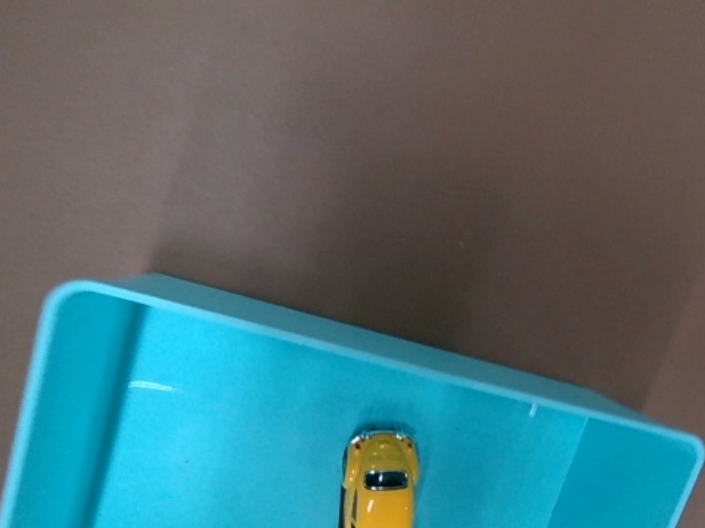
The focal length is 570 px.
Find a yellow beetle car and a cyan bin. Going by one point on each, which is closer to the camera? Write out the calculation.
Yellow beetle car: pixel (378, 509), depth ≈ 33.8 cm
Cyan bin: pixel (87, 401), depth ≈ 28.5 cm
Compare the depths: 28.5 < 33.8
Answer: cyan bin
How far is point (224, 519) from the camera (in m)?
0.356
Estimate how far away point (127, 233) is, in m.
0.304
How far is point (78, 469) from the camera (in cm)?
29.9
